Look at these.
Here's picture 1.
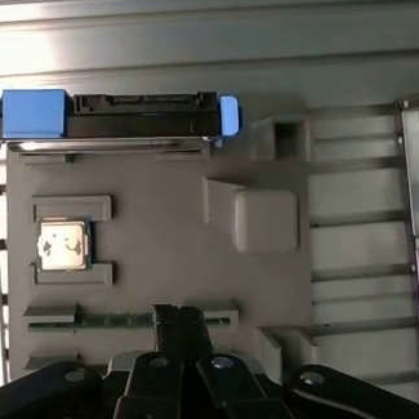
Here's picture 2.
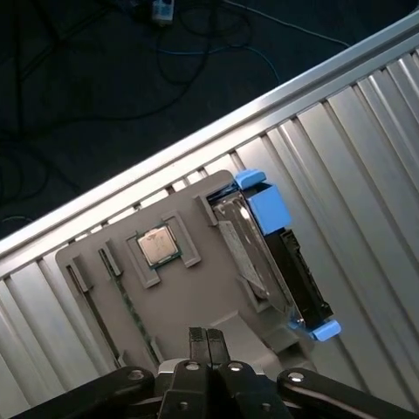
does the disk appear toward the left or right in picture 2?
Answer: Right
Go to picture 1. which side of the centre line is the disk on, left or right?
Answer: Left
